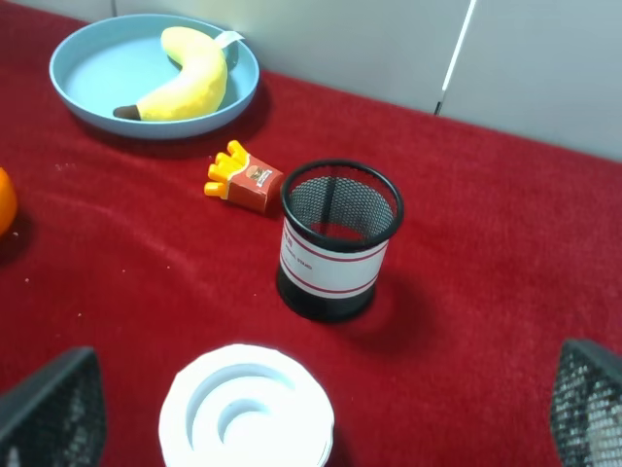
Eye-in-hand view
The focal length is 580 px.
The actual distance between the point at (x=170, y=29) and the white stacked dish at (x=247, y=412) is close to 47.3 cm.
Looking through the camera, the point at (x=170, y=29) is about 67.4 cm away.
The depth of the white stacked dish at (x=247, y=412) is 37.7 cm.
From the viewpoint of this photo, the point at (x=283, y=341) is 43.8 cm away.
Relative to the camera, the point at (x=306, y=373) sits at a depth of 38.3 cm.
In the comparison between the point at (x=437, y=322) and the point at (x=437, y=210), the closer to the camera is the point at (x=437, y=322).
